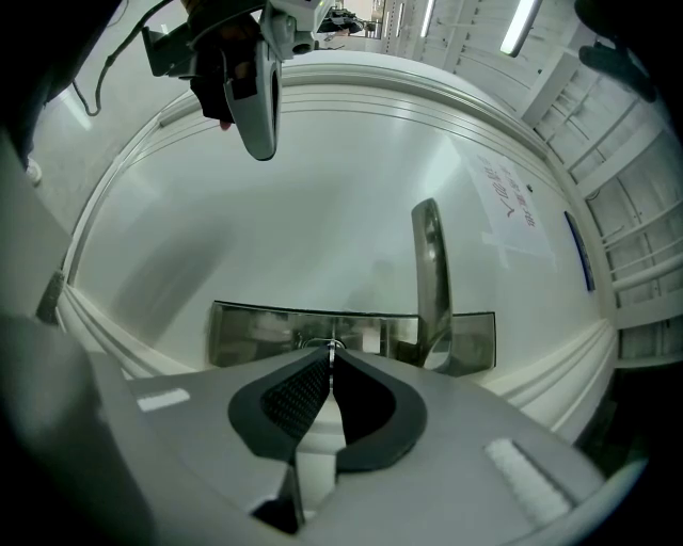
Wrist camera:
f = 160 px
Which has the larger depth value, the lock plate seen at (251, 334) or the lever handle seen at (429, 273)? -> the lock plate
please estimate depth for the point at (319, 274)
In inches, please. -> 6.7 in
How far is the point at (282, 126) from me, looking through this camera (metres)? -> 0.263 m
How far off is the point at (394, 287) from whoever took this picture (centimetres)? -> 16.7 cm
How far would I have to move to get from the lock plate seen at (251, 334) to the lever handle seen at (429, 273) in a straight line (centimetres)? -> 16.9 cm
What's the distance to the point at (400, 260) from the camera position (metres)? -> 0.176 m
